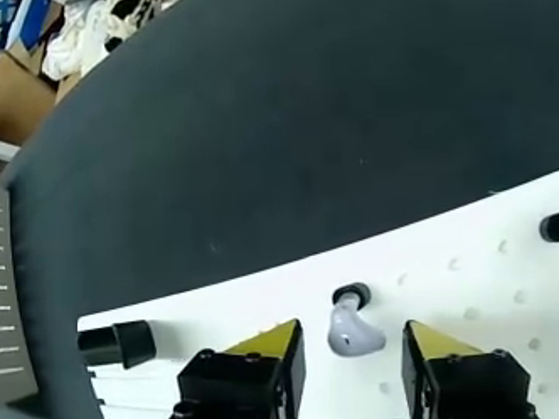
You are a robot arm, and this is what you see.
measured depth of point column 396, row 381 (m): 0.121
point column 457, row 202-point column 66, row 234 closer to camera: point column 457, row 202
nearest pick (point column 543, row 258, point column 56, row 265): point column 543, row 258
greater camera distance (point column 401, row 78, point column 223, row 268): point column 223, row 268
